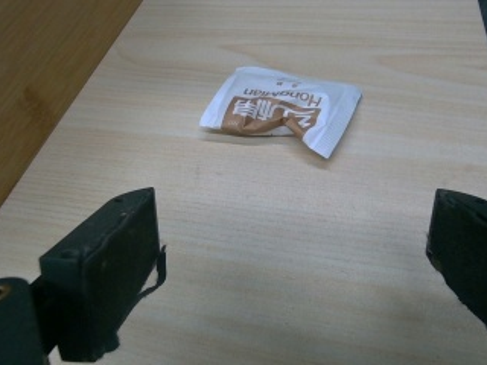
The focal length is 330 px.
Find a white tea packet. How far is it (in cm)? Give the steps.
Location: (268, 102)
Edge pixels: (218, 91), (347, 123)
Apparent span = √((347 - 218)² + (123 - 91)²) = 133 px
Physical span ≈ 6.7 cm
Distance from the camera = focal length · physical span / apparent span = 330 · 6.7 / 133 = 16.6 cm
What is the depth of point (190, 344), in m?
0.113
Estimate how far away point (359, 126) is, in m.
0.156
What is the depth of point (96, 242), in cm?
6.4
